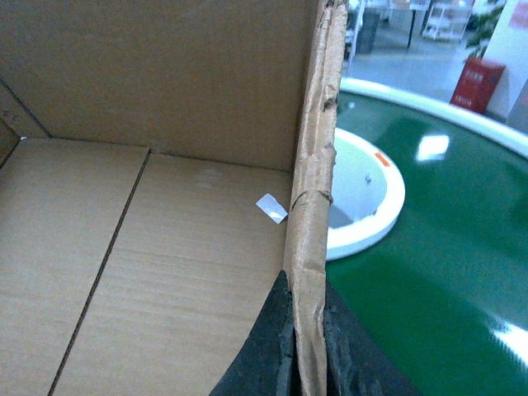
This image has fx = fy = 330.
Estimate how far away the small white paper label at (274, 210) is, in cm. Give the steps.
Physical size ≈ 3.0 cm
Endpoints: (261, 197), (283, 219)
Apparent size = sqrt((283 - 261)^2 + (219 - 197)^2) = 31 px
Depth = focal length * physical size / apparent size = 330 * 3.0 / 31 = 31.9 cm
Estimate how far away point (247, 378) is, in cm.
6.1
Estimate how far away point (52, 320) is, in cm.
25.1
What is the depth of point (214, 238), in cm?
29.1
